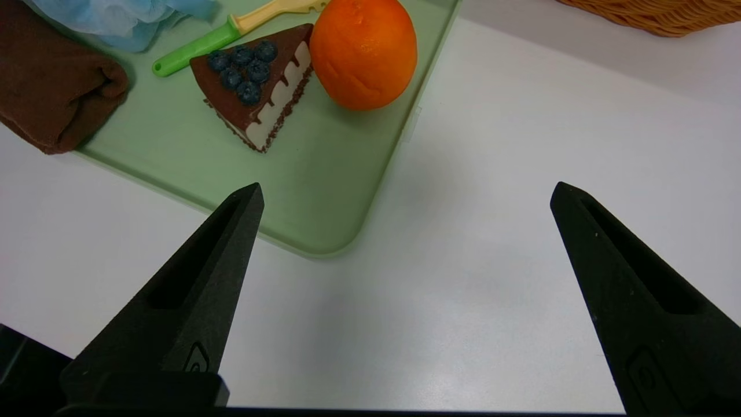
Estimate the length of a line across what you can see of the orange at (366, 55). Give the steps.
Real size ≈ 7.0 cm
Opposite edges: (311, 55), (417, 55)
Size in pixels = 417 - 311 = 106 px
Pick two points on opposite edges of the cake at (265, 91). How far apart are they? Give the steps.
Real size ≈ 6.5 cm
Opposite edges: (250, 41), (277, 131)
Size in pixels = √((277 - 250)² + (131 - 41)²) = 94 px
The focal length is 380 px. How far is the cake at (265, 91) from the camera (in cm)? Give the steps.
Depth = focal length · real size / size in pixels = 380 · 6.5 / 94 = 26.3 cm
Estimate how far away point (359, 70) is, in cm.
23.4
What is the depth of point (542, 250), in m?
0.28
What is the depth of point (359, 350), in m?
0.27
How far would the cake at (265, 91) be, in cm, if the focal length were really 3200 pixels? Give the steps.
Depth = focal length · real size / size in pixels = 3200 · 6.5 / 94 = 221.3 cm
